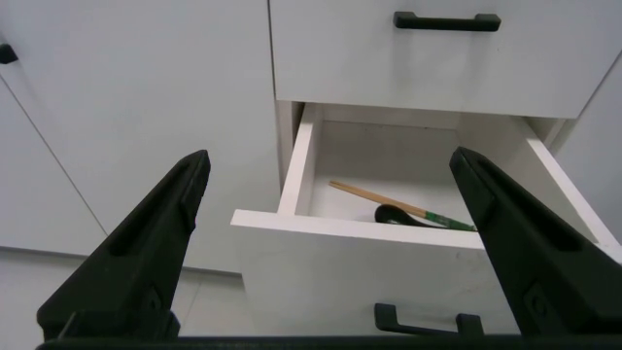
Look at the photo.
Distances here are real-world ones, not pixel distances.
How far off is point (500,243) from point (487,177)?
That's roughly 2.3cm.
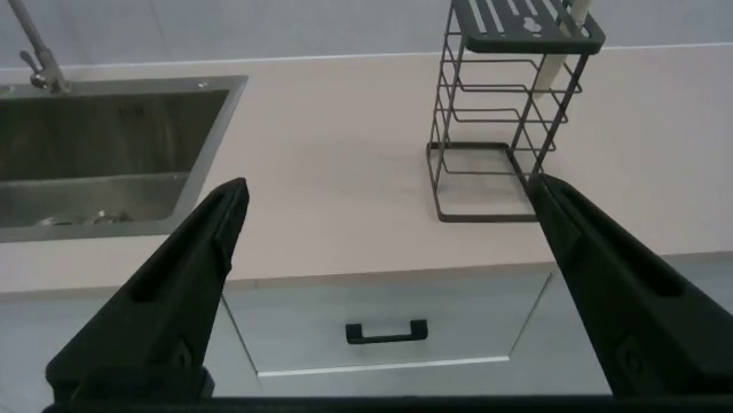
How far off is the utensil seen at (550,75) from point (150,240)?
That's roughly 45.6cm.
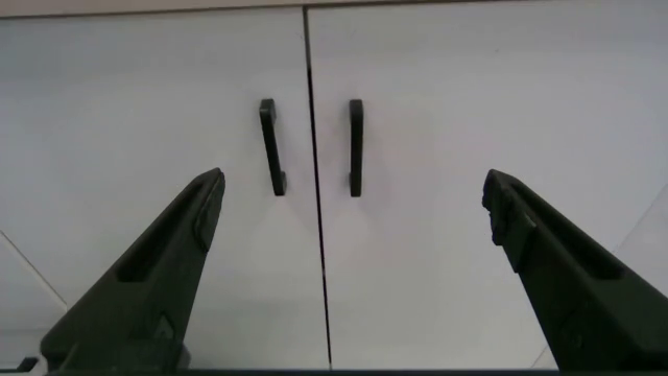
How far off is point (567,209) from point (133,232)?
That's roughly 48.9cm.
